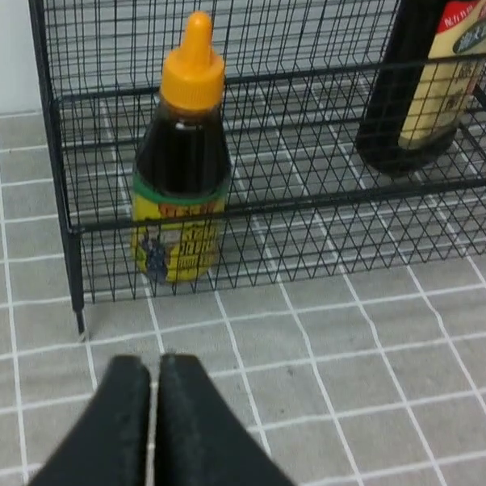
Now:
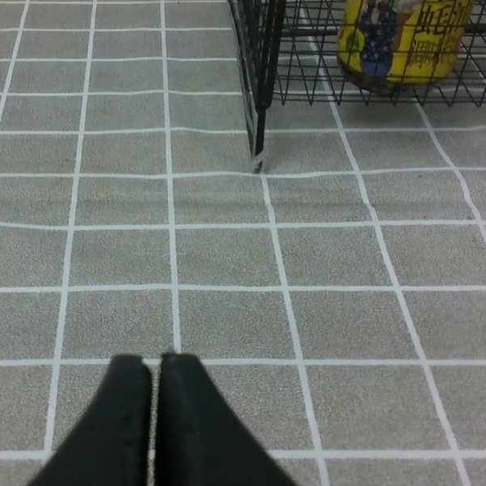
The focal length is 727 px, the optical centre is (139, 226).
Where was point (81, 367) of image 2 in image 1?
out of view
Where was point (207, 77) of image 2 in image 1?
[40, 238]
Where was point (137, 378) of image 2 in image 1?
on the gripper
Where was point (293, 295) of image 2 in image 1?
hidden
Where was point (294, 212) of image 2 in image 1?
hidden
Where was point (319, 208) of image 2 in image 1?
hidden
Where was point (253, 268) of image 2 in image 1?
hidden
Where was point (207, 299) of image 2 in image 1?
hidden
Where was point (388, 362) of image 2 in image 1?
out of view
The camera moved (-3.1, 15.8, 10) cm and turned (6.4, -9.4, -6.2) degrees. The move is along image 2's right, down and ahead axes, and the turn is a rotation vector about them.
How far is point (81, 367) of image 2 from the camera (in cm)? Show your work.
In image 1: out of view, so can't triangulate
Depth by eye ≈ 28.4 cm
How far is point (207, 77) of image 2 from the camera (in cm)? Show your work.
In image 1: (40, 238)
Lens distortion: small
With the camera's turn undone = (40, 238) rotated by (-6.4, 9.4, 6.2) degrees = (154, 315)
Shift in y = 315 − 77 = 238 px
Pixels from centre = 315 − 226 = 89 px
Depth = (focal length × move down − pixels from centre × move ahead) / shift = (727 × 15.8 − 89 × 10) / 238 = (11486.6 − 890) / 238 = 10596.6 / 238 = 44.5 cm
